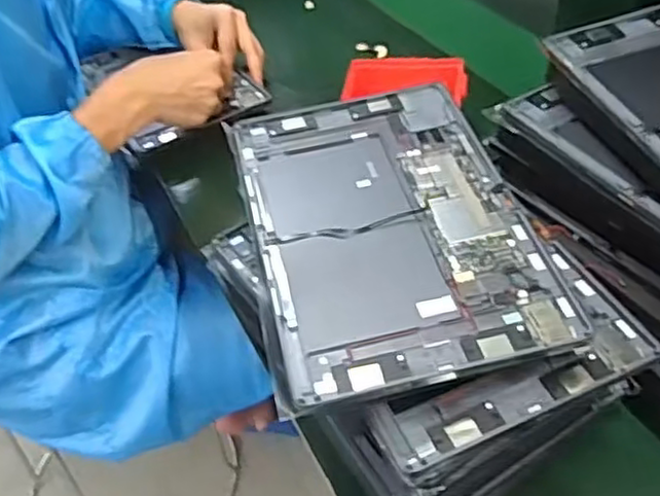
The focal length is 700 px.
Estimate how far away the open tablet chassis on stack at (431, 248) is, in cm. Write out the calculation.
Edges: (268, 361), (575, 300)
True size ≈ 20.6 cm
Size in the image = √((575 − 268)² + (361 − 300)²) = 313 px
Depth = focal length × true size / size in the image = 700 × 20.6 / 313 = 46.1 cm
